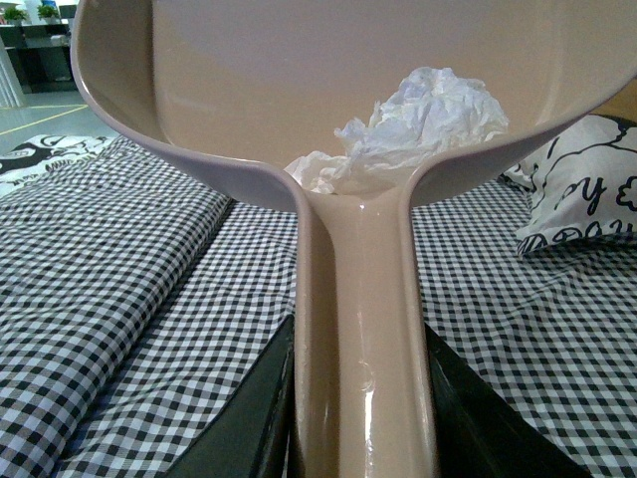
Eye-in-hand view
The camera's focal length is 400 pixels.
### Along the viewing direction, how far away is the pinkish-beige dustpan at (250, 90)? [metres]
Approximately 0.193 m.

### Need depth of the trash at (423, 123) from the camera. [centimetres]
Approximately 15.2 cm.

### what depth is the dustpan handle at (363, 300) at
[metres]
Approximately 0.095 m.

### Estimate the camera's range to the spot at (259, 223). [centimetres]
Approximately 92.7 cm.

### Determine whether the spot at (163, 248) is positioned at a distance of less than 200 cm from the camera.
Yes.

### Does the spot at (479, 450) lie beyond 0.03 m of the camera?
Yes.

